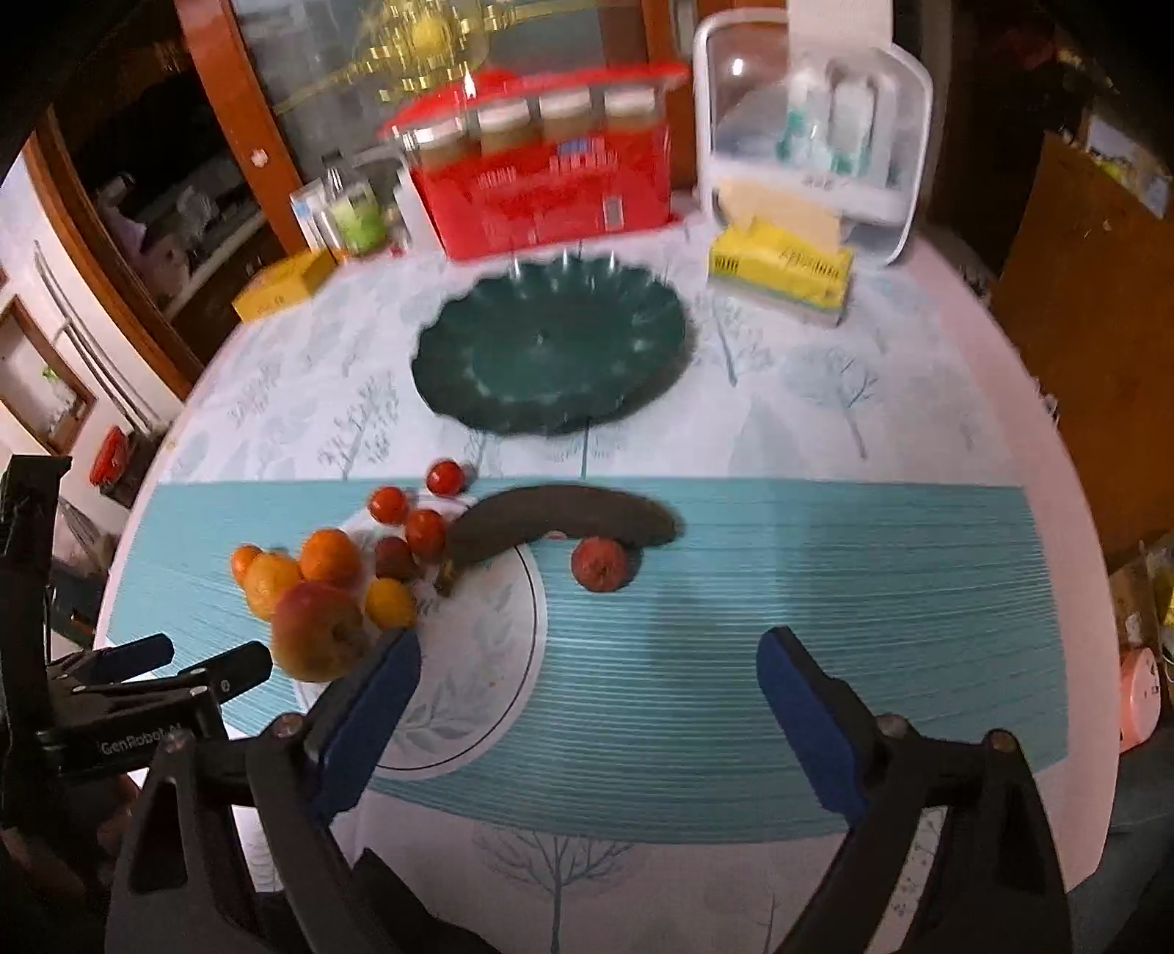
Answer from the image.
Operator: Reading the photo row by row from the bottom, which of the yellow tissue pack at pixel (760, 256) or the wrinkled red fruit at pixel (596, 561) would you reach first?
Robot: the wrinkled red fruit
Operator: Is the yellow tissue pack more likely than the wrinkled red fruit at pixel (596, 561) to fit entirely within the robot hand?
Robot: no
